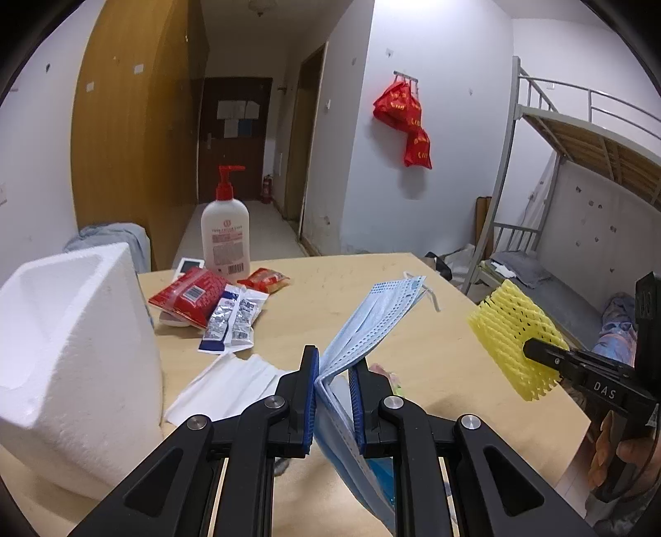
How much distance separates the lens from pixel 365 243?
183.1cm

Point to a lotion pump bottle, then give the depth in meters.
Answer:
(225, 236), 0.372 meters

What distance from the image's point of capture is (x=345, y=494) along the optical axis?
169mm

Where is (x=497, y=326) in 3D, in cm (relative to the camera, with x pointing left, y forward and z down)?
(-15.1, 19.5, 3.5)

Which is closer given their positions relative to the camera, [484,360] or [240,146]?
[484,360]

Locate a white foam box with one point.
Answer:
(62,351)

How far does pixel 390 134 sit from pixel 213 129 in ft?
9.76

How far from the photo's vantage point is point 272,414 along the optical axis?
0.241 feet

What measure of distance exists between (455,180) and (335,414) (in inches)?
87.04

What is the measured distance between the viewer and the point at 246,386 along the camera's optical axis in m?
0.24

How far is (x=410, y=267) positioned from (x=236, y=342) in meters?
0.43

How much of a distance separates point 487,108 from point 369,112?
4.078 feet

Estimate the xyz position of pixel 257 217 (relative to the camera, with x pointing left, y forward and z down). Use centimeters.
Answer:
(95.3, 309.1, -89.3)

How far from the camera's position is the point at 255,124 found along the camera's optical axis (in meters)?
3.17

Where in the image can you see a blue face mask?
(371,318)

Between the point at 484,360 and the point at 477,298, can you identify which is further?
the point at 477,298

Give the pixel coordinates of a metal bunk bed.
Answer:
[553, 184]

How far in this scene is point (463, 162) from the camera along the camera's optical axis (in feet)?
5.70

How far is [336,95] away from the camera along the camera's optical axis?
150.6 centimetres

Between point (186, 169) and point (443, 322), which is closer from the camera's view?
point (443, 322)

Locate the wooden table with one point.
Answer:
[363, 269]

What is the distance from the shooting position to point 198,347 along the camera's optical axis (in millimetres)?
292
